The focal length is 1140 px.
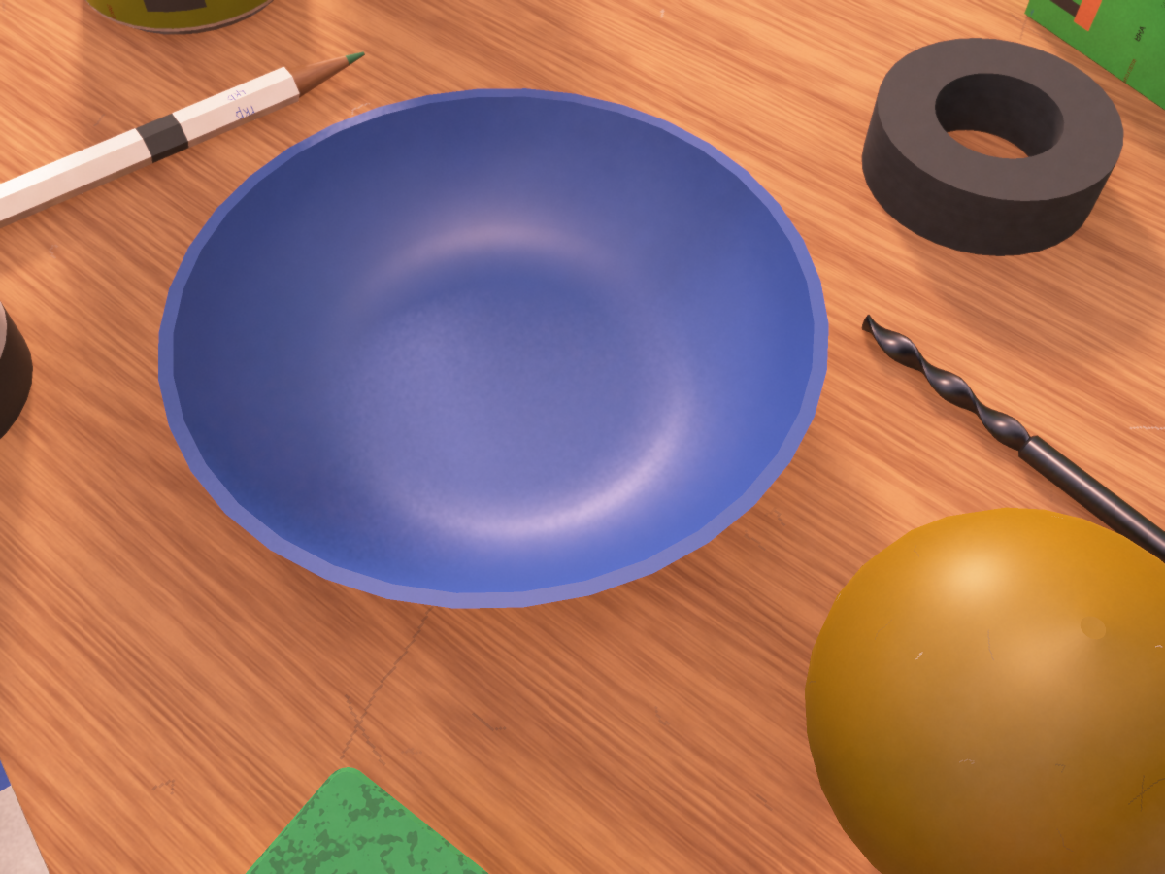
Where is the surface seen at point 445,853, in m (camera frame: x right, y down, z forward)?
(-0.020, 0.061, 0.168)

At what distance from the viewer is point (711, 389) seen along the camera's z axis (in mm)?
252

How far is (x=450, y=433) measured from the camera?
0.25m

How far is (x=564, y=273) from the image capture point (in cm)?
27.6

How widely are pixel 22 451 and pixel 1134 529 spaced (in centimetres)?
23.9

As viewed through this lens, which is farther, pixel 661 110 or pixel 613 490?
pixel 661 110

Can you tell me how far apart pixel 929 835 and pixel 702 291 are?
139mm

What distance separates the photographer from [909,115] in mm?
287

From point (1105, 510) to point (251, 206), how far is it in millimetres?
197

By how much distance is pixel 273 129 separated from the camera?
1.017 ft

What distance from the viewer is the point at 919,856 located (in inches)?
6.49

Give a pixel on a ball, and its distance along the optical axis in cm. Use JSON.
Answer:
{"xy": [997, 699], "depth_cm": 15.6}

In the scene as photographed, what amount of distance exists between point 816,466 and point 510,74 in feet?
0.49

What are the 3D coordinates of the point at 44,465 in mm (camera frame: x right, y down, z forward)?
(-118, 6, 249)

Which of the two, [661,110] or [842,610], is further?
[661,110]

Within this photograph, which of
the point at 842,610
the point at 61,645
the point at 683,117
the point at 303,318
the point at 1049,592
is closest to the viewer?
the point at 1049,592

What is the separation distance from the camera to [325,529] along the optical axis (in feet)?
0.73

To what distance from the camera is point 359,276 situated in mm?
272
